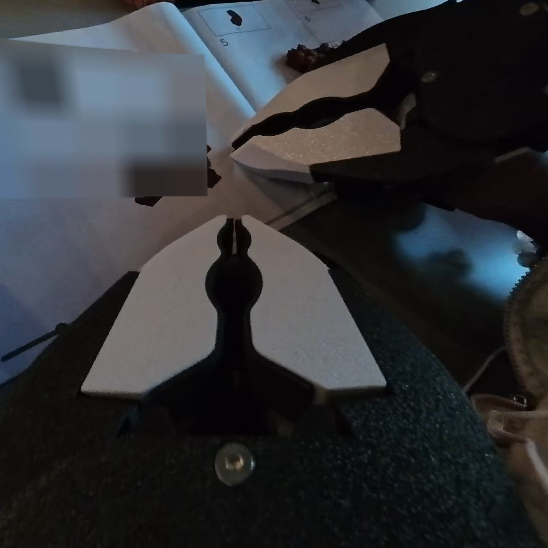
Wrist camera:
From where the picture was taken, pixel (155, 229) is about 15.9 cm away.
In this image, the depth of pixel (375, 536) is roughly 4.8 cm.
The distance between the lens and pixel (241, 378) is 14.8 cm.
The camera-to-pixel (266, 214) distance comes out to 18.6 cm.
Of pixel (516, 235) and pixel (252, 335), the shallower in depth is pixel (252, 335).
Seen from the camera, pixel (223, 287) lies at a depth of 16.0 cm.
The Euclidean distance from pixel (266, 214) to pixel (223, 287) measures 5.4 cm.
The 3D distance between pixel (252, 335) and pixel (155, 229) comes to 10.7 cm.
